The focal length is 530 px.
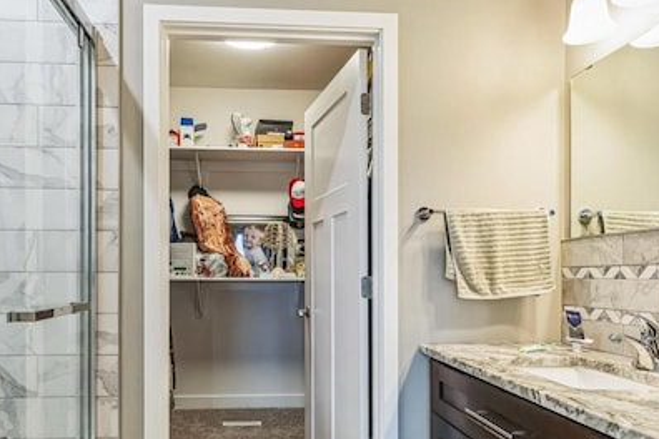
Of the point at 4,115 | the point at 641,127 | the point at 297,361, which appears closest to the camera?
the point at 4,115

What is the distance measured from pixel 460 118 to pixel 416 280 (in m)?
0.66

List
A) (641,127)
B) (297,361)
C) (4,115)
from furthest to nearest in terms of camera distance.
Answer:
(297,361) > (641,127) > (4,115)

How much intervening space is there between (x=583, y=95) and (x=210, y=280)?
102 inches

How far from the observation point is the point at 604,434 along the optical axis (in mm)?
1073

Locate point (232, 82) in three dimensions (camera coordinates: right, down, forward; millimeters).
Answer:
(-749, -1029, 4016)

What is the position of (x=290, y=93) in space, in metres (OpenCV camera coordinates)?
(-0.33, -0.98, 4.25)

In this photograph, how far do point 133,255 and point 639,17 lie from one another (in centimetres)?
193

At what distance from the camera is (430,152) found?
2130 mm

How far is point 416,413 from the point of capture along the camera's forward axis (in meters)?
2.03

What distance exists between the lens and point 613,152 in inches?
77.8

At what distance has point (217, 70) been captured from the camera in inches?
148

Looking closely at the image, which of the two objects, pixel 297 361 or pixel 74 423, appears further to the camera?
pixel 297 361

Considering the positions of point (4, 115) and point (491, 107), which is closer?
point (4, 115)

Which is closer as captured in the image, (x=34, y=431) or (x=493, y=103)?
(x=34, y=431)

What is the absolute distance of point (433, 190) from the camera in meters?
2.12

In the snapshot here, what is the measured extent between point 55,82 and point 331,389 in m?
1.72

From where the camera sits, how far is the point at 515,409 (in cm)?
140

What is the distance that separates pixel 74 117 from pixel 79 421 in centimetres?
108

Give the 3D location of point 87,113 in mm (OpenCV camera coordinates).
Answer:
(-881, -381, 1863)

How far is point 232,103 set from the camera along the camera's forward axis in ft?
13.5

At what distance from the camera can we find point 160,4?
1.96 meters

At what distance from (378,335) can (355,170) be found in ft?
2.24
